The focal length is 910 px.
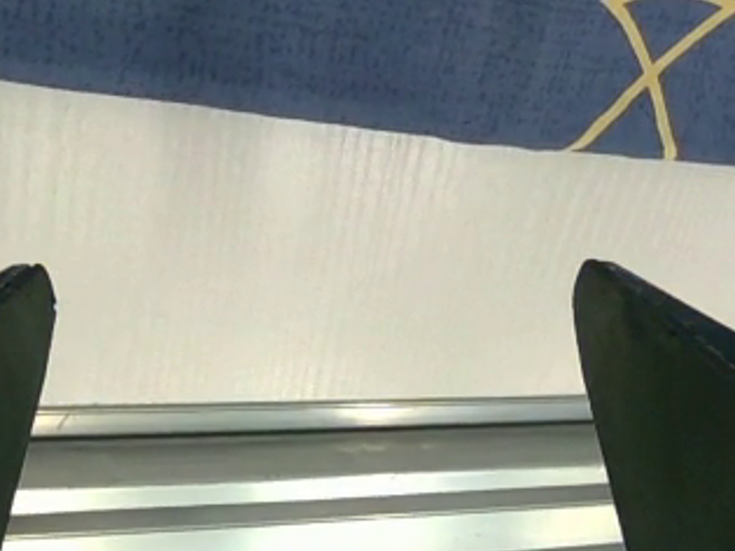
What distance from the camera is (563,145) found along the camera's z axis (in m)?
0.26

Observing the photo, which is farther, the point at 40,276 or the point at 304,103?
the point at 304,103

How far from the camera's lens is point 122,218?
0.23m

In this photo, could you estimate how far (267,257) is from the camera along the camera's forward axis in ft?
0.83

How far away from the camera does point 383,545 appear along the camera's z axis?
32.6cm

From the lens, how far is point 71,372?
0.833ft

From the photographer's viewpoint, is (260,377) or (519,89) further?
(260,377)

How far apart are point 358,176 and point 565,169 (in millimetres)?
64

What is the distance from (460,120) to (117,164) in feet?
0.30

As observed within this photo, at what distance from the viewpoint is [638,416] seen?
0.13 meters

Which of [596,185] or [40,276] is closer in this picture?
[40,276]

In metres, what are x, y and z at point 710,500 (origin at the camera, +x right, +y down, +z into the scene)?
(0.037, 0.024, 0.105)

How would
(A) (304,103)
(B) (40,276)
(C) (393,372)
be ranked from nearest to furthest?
(B) (40,276) → (A) (304,103) → (C) (393,372)

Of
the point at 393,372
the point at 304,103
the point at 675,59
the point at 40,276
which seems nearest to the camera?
the point at 40,276

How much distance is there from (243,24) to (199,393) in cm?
11.2

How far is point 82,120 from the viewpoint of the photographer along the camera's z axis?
21.7cm

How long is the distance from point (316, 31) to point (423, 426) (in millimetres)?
141

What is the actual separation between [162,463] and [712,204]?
18.9 cm

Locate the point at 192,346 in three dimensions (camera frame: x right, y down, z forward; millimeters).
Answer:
(-50, 20, 262)

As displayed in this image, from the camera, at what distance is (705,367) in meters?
0.10

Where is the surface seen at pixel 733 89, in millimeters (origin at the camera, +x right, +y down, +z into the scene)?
(107, -55, 270)

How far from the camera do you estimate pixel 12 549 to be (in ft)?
0.91

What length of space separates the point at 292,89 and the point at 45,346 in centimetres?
10.3
